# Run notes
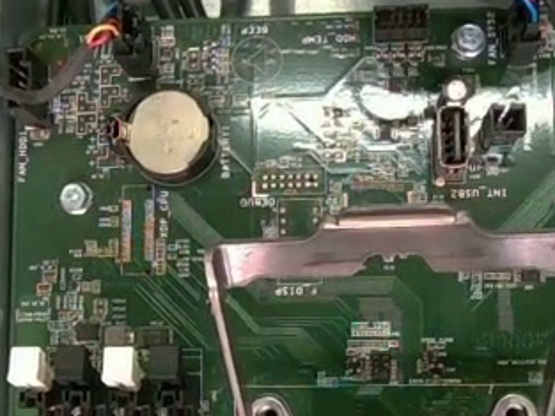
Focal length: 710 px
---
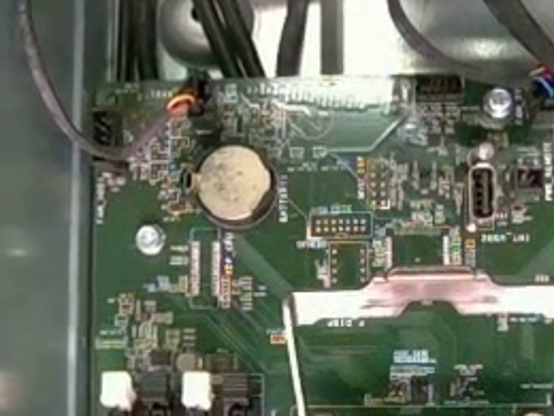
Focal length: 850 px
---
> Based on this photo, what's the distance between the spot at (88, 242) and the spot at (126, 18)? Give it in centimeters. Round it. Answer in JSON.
{"value_cm": 7}
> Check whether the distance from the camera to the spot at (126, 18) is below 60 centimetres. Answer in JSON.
{"value": true}
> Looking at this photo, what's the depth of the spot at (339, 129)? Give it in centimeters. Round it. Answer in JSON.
{"value_cm": 23}
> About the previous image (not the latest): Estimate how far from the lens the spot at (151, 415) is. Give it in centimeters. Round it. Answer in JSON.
{"value_cm": 16}
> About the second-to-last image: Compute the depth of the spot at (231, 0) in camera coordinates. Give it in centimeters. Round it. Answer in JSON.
{"value_cm": 19}
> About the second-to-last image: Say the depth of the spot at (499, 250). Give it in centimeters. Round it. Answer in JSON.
{"value_cm": 15}
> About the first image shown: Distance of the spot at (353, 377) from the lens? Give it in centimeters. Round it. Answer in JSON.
{"value_cm": 16}
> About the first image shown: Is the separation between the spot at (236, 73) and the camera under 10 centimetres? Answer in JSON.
{"value": false}
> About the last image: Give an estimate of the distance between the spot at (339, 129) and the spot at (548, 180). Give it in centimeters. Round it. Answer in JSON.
{"value_cm": 6}
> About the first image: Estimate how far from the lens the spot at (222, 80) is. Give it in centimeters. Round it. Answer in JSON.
{"value_cm": 18}
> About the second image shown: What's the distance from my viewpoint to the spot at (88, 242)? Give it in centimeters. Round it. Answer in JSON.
{"value_cm": 24}
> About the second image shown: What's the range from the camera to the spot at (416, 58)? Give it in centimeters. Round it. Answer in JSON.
{"value_cm": 25}
